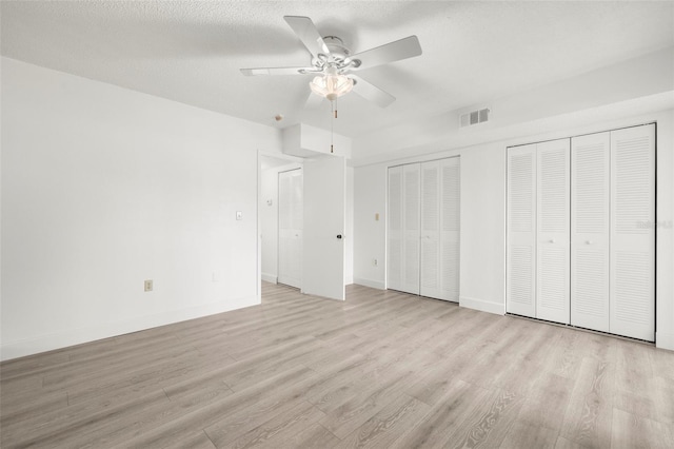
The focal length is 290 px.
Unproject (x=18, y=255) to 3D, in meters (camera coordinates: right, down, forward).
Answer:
(-2.78, 0.27, 2.50)

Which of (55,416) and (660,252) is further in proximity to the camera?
(660,252)

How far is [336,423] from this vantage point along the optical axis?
1.70 metres

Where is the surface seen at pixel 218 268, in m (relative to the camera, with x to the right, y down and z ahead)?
(-1.57, 0.58, 3.79)

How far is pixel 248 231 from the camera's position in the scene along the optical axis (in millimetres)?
4098

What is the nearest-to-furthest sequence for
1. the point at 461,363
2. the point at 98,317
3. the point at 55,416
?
the point at 55,416 → the point at 461,363 → the point at 98,317

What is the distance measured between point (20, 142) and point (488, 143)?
5.00 meters

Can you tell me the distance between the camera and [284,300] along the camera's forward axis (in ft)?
14.4

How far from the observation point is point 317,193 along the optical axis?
4.67 metres

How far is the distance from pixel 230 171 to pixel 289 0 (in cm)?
247

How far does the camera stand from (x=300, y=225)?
17.3 feet

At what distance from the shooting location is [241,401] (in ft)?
6.25

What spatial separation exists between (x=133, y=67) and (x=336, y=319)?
331 cm

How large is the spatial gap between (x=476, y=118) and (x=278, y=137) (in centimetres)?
272

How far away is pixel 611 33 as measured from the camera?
83.3 inches

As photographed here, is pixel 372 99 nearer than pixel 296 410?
No

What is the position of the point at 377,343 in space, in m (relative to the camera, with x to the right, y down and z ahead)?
(0.40, 1.17, 2.84)

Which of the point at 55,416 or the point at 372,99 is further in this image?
the point at 372,99

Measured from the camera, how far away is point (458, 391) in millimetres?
2029

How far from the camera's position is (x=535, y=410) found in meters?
1.82

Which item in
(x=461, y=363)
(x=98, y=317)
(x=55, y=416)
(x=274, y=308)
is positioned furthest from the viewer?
(x=274, y=308)

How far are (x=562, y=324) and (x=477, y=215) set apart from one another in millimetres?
1583

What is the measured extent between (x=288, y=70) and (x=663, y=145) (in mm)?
3568
